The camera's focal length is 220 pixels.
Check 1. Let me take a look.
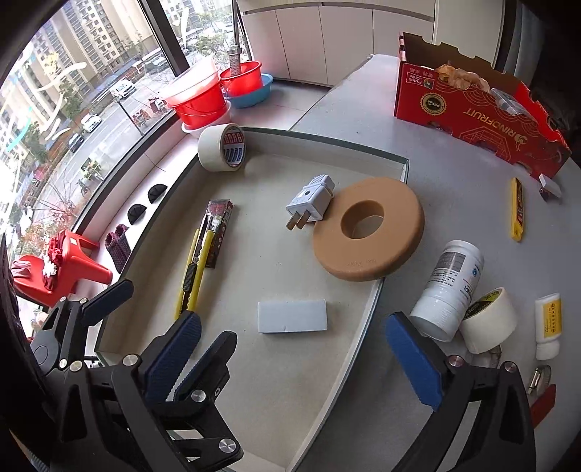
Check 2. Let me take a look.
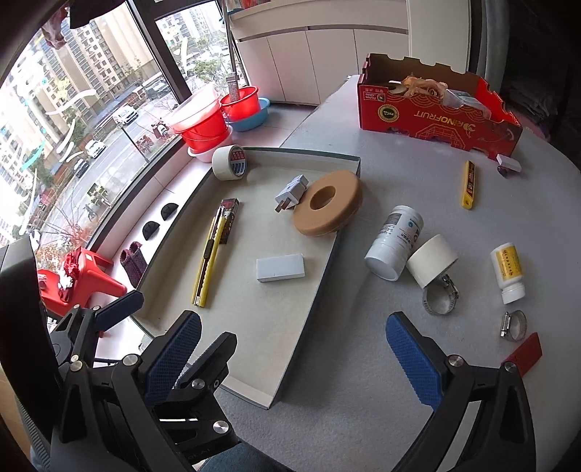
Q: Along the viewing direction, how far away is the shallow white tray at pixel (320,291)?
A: About 20.3 centimetres
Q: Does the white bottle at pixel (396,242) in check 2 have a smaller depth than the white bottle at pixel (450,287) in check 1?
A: No
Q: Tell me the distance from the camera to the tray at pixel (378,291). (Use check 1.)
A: About 13.2 centimetres
